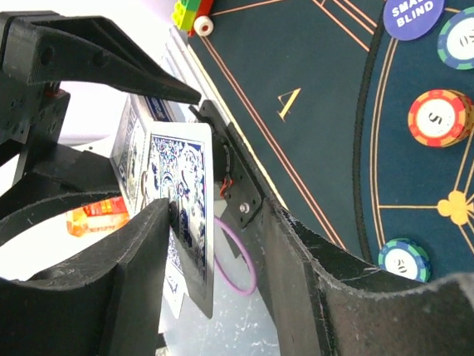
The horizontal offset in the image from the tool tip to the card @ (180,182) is 13mm to the left.
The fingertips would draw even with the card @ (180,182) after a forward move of 7mm.
